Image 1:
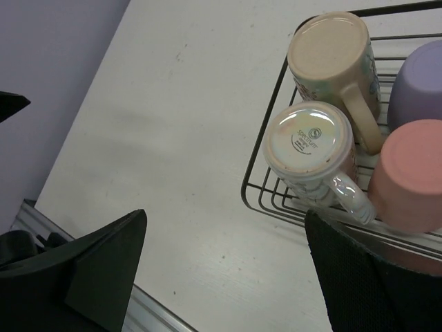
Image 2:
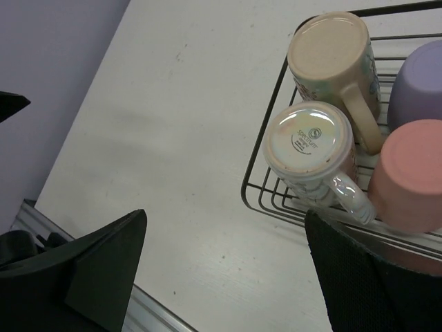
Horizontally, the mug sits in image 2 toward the right.
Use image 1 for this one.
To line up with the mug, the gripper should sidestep right.
